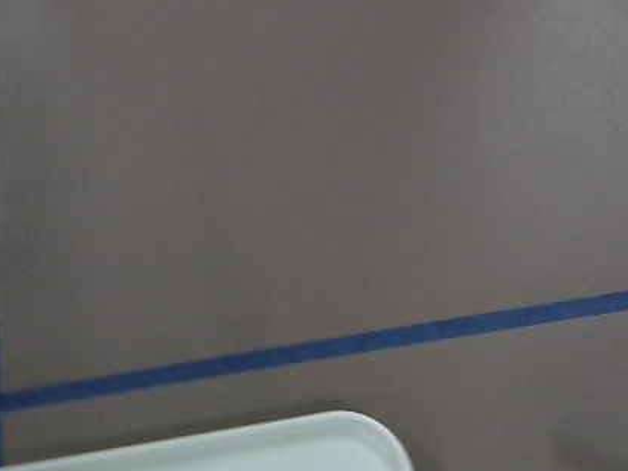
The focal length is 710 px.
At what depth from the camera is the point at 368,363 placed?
358 millimetres

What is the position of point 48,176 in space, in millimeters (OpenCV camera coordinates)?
(-150, -34, 413)

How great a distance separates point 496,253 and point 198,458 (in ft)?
0.60

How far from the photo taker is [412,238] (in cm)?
37.4

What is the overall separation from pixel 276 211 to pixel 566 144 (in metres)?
0.16

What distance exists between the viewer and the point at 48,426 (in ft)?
1.22

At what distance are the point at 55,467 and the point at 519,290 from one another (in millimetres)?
247

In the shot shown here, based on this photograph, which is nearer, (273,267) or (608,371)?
(608,371)

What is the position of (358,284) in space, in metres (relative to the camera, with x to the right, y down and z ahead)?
(0.024, 0.026, 0.370)

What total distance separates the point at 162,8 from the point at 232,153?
0.350 ft

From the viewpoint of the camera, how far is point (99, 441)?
0.36 meters

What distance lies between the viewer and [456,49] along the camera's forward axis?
40.2 cm

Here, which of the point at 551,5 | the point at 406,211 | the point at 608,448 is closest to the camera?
the point at 608,448

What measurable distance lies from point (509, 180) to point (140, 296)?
0.678ft

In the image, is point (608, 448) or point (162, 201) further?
point (162, 201)

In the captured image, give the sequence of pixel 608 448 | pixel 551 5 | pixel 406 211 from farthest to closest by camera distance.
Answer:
pixel 551 5
pixel 406 211
pixel 608 448

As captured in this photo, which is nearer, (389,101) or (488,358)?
(488,358)

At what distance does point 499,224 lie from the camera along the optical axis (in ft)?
1.21

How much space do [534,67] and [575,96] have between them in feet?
0.09

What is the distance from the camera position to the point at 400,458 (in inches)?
13.10

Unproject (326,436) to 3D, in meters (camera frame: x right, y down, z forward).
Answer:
(0.006, 0.099, 0.347)

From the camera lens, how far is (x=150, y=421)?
0.36m

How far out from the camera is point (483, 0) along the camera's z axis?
40.9cm
